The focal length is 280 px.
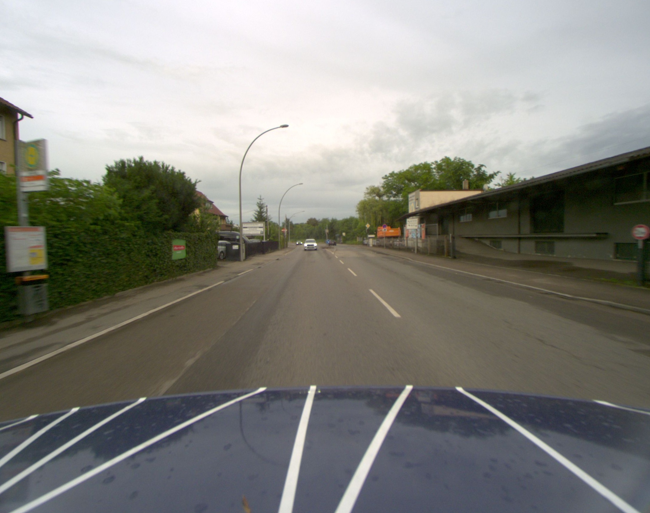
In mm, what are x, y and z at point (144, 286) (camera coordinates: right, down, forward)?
(-6073, 983, 9301)

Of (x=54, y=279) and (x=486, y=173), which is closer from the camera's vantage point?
(x=54, y=279)

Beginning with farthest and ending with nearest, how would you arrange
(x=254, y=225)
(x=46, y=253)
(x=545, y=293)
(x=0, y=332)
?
(x=254, y=225), (x=545, y=293), (x=46, y=253), (x=0, y=332)

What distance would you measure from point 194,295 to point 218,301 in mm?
1462

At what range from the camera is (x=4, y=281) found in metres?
4.90

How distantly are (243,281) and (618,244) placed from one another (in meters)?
17.4

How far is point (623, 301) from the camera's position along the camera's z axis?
7.61 m

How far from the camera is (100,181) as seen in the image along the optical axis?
986 cm

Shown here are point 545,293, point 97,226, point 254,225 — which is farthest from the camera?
point 254,225

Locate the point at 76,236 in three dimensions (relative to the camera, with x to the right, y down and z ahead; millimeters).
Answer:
(-5962, -494, 6555)

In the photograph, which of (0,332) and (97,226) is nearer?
(0,332)

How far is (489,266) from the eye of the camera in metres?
16.2

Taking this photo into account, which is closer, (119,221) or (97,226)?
(97,226)

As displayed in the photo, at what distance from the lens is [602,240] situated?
1471cm

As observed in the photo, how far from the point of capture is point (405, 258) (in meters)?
23.4

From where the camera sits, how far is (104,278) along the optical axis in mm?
7422

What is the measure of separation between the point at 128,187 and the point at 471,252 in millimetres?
22927

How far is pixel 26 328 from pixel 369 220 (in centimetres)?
5279

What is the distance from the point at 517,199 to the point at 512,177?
2244 cm

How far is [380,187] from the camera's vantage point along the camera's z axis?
57.3 m

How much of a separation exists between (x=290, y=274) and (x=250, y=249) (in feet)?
38.2

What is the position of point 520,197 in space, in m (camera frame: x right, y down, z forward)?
(12.41, -3.76, 18.53)

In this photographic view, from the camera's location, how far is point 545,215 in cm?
1865
